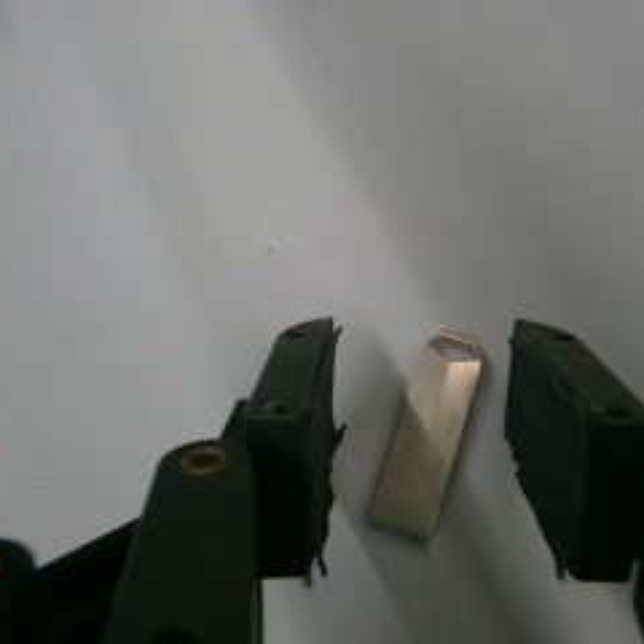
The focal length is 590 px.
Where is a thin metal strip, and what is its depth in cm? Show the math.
Location: (406, 508)
Edges: (398, 531), (460, 337)
Size in the image = sqrt((460 - 398)**2 + (531 - 337)**2) = 204 px
Real size ~ 3.9 cm
Depth = focal length * real size / size in the image = 590 * 3.9 / 204 = 11.3 cm
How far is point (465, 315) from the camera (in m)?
0.121
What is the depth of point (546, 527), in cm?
7.9
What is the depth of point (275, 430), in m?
0.068
